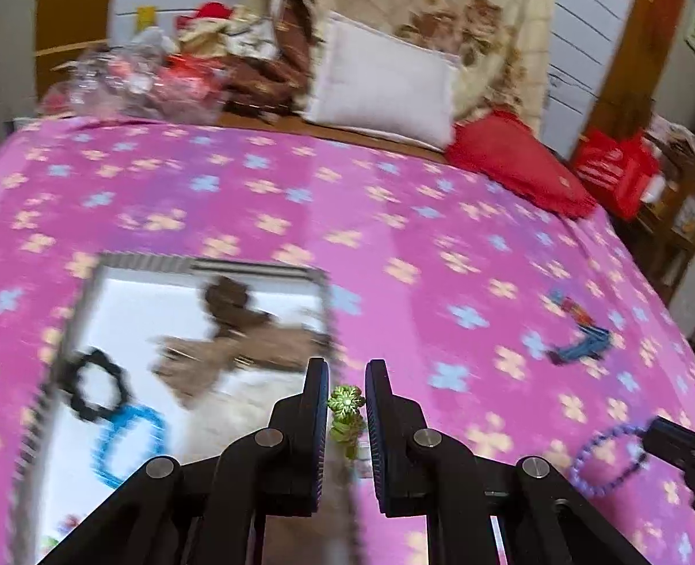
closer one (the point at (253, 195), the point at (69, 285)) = The point at (69, 285).
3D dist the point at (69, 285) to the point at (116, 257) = 70 mm.
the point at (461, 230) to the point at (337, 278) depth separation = 147 mm.
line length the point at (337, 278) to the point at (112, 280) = 239 mm.
